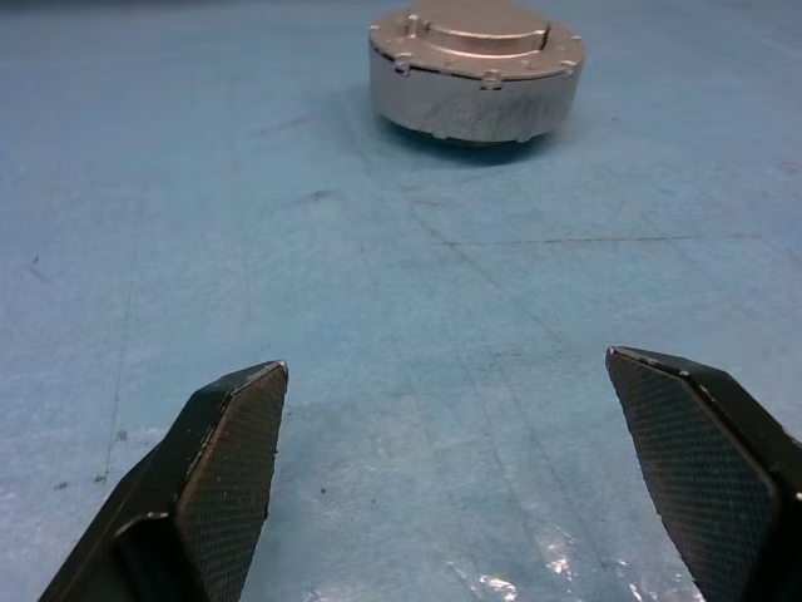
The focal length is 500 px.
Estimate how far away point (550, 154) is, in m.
0.23
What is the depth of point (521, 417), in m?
0.14
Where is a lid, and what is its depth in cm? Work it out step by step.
Pixel: (480, 29)
Edges: (370, 72), (580, 72)
Size in the image = 580 - 370 = 210 px
Physical size: about 9.0 cm
Depth = focal length * physical size / size in the image = 500 * 9.0 / 210 = 21.4 cm
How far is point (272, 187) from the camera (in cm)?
20.1
